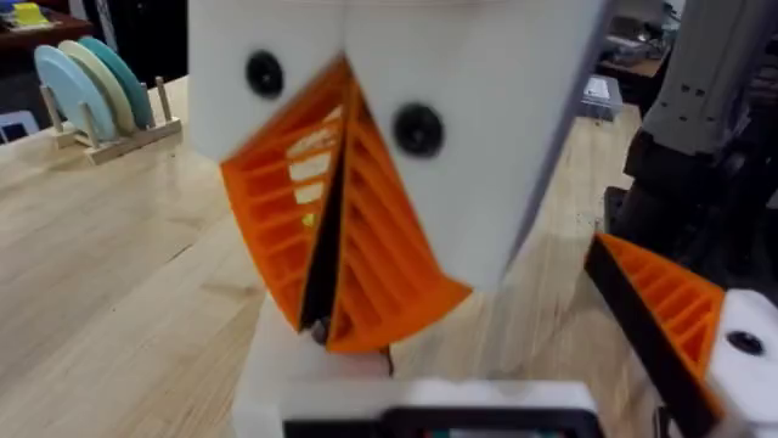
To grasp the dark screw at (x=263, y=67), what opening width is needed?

about 1.2cm

